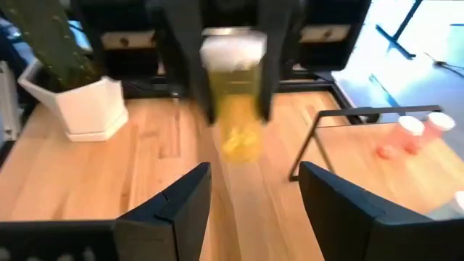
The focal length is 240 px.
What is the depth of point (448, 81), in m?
2.275
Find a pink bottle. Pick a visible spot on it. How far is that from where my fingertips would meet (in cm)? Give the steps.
Where the fingertips would meet: pixel (259, 170), depth ≈ 10.9 cm
Pink bottle: pixel (404, 134), depth ≈ 29.2 cm
Forward = object depth − fingertip depth = 29.2 − 10.9 = 18.3 cm
Right of the fingertips ≈ 20.0 cm
Down from the fingertips ≈ -1.3 cm
Distance = √(forward² + right² + down²) = √(18.3² + 20.0² + (-1.3)²) = 27.1 cm
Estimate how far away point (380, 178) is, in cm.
30.1
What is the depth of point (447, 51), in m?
2.650
